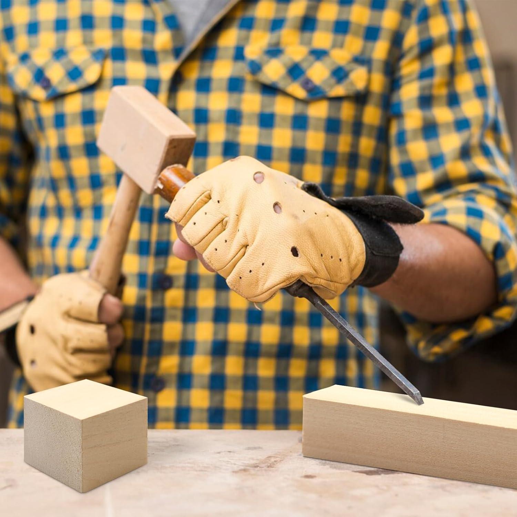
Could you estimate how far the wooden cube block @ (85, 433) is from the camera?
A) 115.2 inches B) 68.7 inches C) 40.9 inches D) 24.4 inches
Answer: D
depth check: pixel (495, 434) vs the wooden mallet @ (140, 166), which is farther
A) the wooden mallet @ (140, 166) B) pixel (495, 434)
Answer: A
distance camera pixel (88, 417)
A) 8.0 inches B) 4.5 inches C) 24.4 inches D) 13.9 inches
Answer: C
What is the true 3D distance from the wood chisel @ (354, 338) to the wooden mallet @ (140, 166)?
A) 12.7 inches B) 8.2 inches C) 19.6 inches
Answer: B
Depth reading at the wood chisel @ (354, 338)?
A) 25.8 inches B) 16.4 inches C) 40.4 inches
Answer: A
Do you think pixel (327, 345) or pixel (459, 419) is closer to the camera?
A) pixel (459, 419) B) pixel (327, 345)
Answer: A
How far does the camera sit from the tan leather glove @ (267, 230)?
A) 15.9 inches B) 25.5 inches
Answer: B
